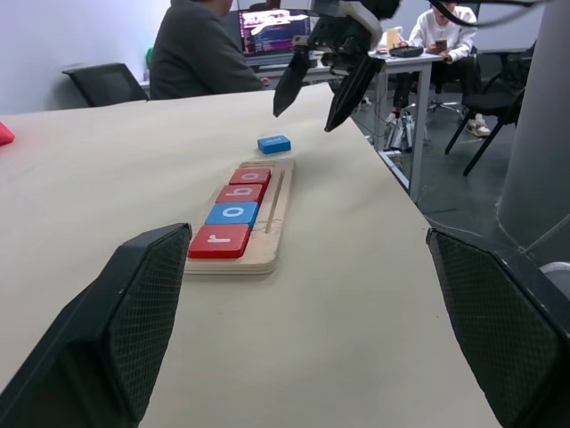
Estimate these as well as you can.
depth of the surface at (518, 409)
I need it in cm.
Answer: Roughly 6.4 centimeters
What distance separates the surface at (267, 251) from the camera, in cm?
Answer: Roughly 20.2 centimeters
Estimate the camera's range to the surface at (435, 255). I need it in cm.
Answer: Roughly 9.9 centimeters
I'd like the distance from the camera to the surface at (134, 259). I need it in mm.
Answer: Roughly 71 millimeters
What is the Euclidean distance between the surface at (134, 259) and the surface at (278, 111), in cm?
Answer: Roughly 35.6 centimeters
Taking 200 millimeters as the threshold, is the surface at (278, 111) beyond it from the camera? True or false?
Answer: True
